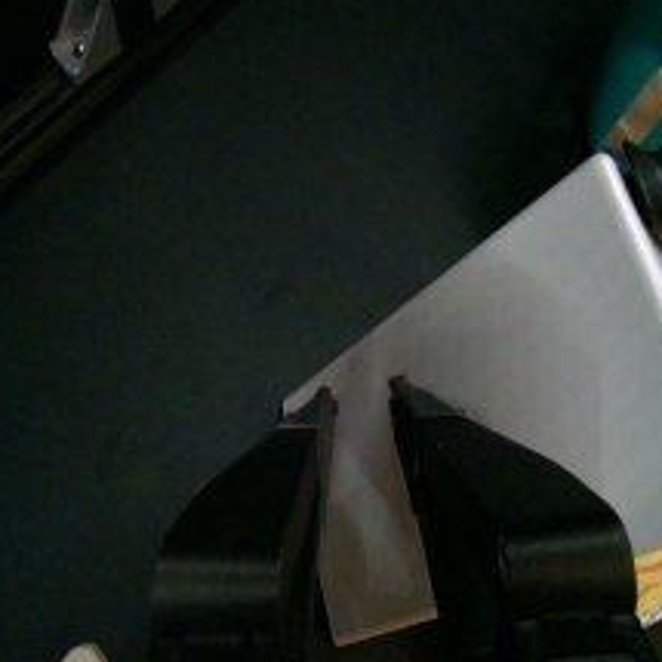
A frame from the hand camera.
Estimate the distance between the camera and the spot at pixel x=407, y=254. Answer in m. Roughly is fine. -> 0.23 meters.
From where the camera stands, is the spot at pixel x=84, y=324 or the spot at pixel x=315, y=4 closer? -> The spot at pixel x=84, y=324.
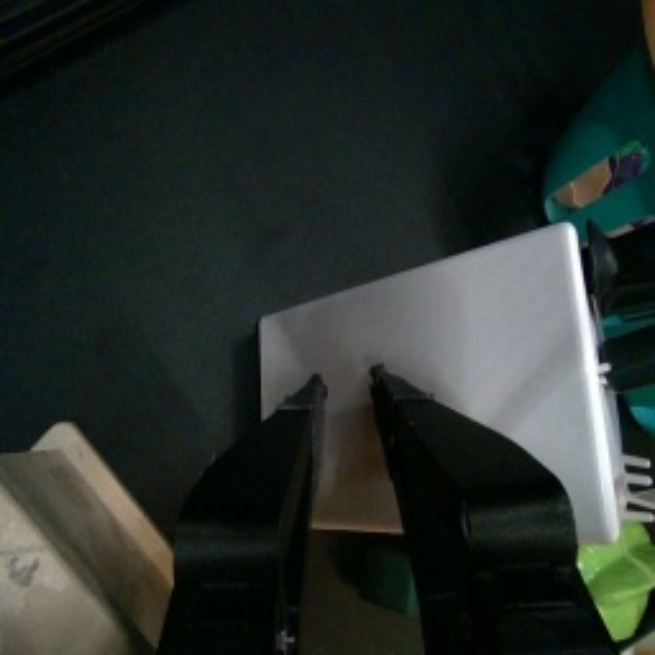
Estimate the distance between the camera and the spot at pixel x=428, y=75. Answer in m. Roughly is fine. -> 0.24 meters.
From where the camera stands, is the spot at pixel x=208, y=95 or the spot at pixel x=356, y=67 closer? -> The spot at pixel x=208, y=95.
